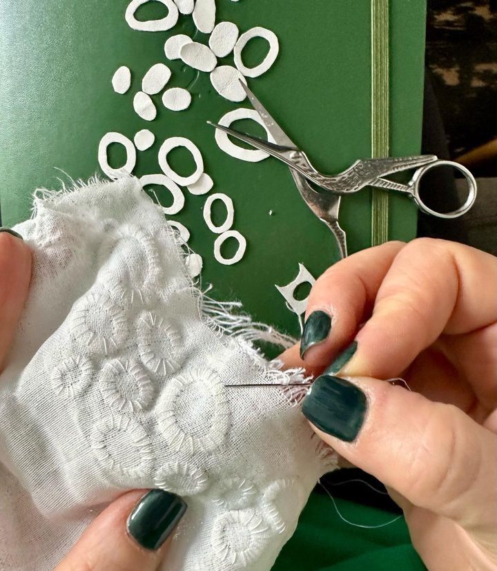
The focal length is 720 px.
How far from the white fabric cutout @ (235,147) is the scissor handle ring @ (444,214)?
A string stretched from the scissor handle ring @ (444,214) to the white fabric cutout @ (235,147) would measure 7.4 centimetres.
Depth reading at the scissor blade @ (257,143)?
Seen from the camera, the scissor blade @ (257,143) lies at a depth of 24.0 centimetres.
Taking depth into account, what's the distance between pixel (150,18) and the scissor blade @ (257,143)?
The segment joining pixel (150,18) and the scissor blade @ (257,143) has a length of 5.8 centimetres.
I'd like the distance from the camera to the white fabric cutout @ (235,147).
Looking through the camera, the white fabric cutout @ (235,147) is about 24.6 centimetres away.
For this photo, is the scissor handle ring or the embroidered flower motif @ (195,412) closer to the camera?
For the scissor handle ring versus the embroidered flower motif @ (195,412), closer to the camera is the embroidered flower motif.
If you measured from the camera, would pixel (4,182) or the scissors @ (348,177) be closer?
The nearer to the camera, of pixel (4,182) and the scissors @ (348,177), is the scissors @ (348,177).
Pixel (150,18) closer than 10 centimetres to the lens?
No
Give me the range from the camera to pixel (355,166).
The distance from the camera to pixel (355,166) is 23.6 centimetres.
